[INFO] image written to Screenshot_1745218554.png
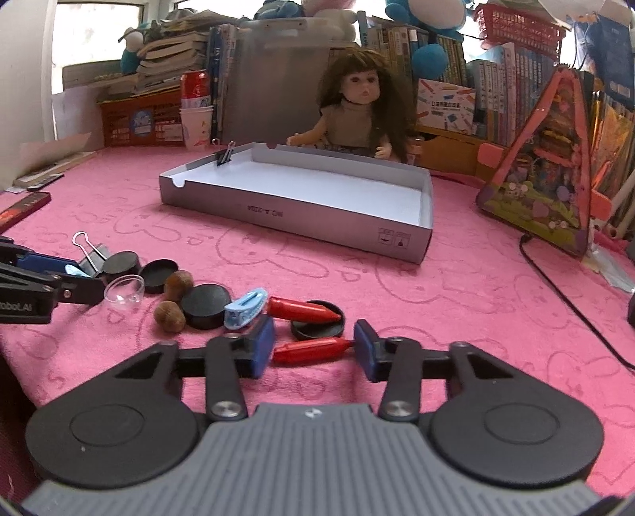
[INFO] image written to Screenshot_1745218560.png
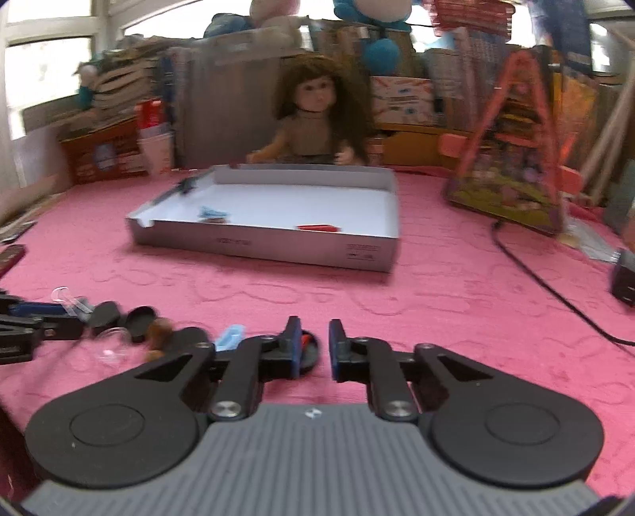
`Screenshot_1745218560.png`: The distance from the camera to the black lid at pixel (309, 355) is 17.6 cm.
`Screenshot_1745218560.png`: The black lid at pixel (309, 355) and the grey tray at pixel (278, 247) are 11.7 cm apart.
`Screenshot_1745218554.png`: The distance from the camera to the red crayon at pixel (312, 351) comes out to 15.2 cm.
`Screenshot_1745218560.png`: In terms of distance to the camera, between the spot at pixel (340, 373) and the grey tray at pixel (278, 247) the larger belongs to the grey tray at pixel (278, 247).
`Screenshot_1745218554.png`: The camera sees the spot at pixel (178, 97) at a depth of 58.1 cm.
